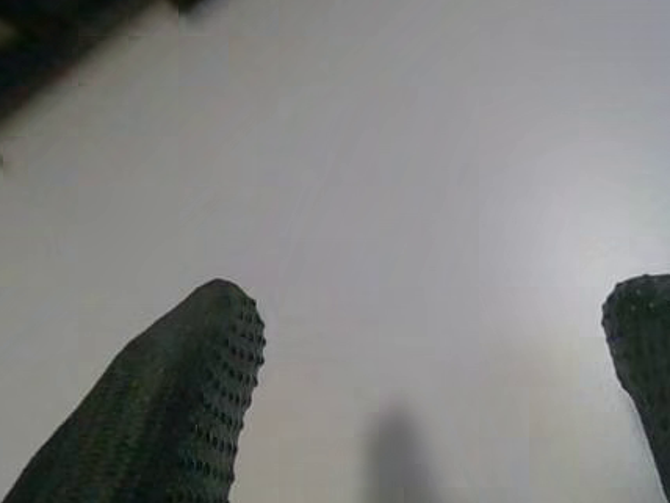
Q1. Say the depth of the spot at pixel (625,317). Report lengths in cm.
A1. Somewhere near 9.4 cm.

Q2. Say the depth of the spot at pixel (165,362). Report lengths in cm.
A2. Somewhere near 7.4 cm.

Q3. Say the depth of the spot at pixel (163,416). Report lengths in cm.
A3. Somewhere near 6.8 cm.

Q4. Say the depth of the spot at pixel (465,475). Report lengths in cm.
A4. Somewhere near 15.2 cm.

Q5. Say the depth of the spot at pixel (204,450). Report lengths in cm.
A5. Somewhere near 7.9 cm.

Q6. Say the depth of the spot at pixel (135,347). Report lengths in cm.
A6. Somewhere near 8.1 cm.

